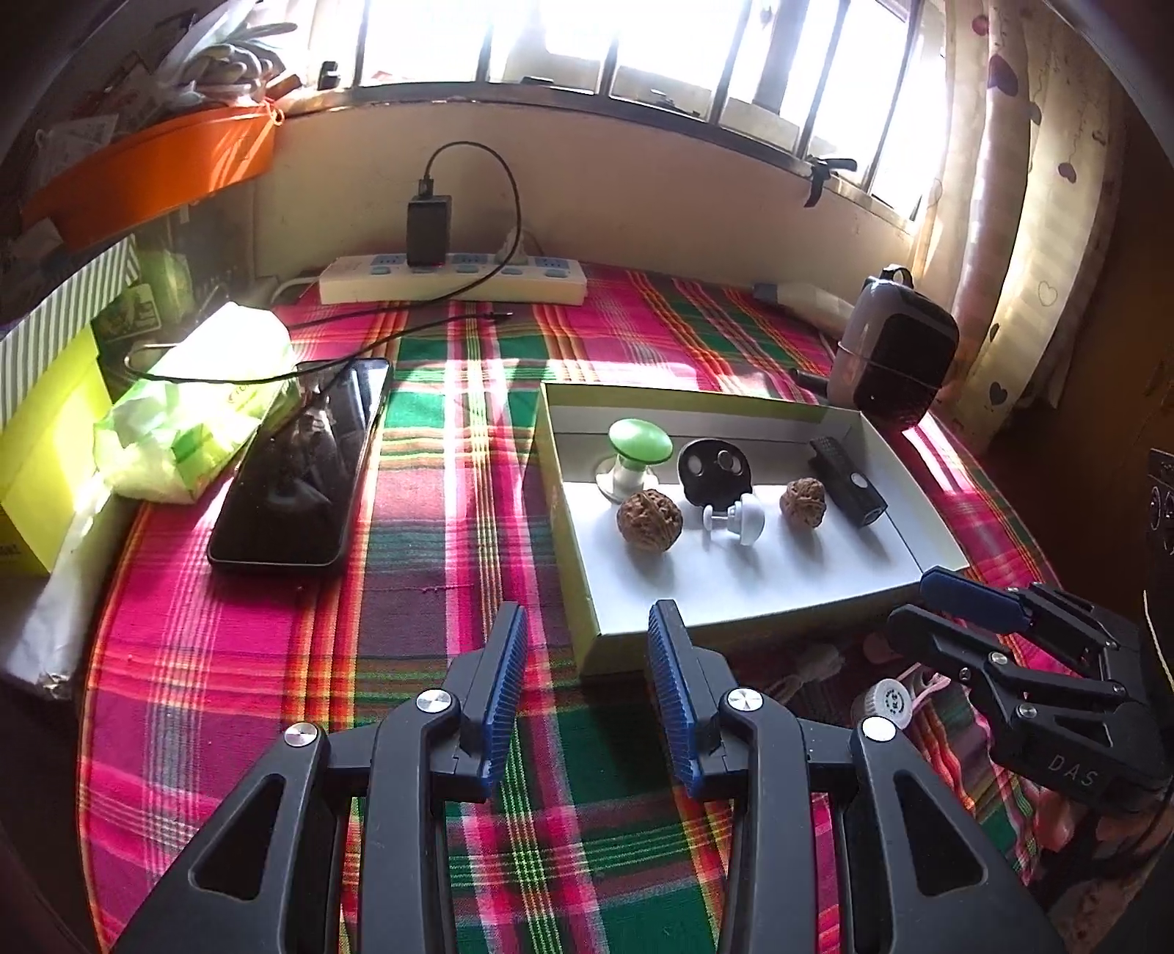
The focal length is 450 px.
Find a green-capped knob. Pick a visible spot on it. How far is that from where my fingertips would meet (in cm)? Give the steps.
Where the fingertips would meet: pixel (586, 616), depth ≈ 13.1 cm
Green-capped knob: pixel (637, 442), depth ≈ 21.7 cm
Ahead = object depth - fingertip depth = 21.7 - 13.1 = 8.6 cm
Right of the fingertips ≈ 2.5 cm
Down from the fingertips ≈ -6.2 cm
Straight-line distance = sqrt(ahead^2 + right^2 + down^2) = sqrt(8.6^2 + 2.5^2 + (-6.2)^2) = 10.9 cm
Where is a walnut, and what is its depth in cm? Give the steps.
Position in the image: (650, 521)
Edge pixels: (624, 500), (674, 541)
Size in pixels = sqrt((674 - 624)^2 + (541 - 500)^2) = 65 px
Real size ≈ 2.9 cm
Distance = focal length * real size / size in pixels = 450 * 2.9 / 65 = 20.1 cm
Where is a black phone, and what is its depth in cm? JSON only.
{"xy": [287, 514], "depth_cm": 18.0}
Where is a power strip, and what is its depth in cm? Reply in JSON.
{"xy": [548, 279], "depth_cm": 38.0}
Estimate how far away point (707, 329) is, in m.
0.426
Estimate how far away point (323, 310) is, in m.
0.334
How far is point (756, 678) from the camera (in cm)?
17.4
